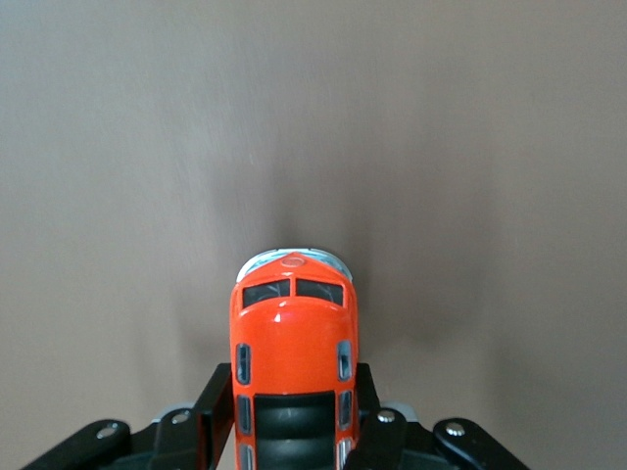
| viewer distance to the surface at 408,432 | 4.6 inches |
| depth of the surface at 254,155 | 6.5 inches |
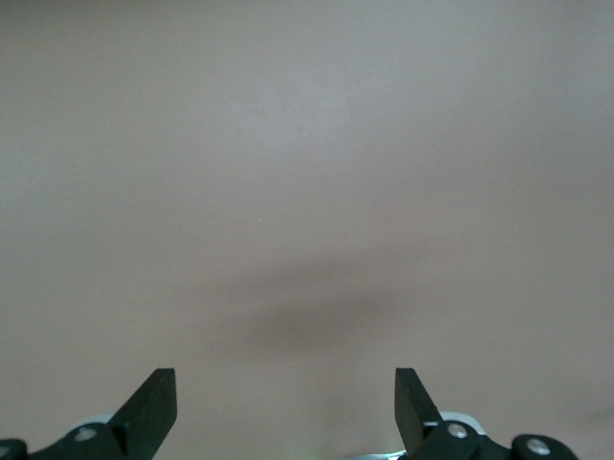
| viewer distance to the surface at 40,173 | 23.4 inches |
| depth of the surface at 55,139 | 23.0 inches |
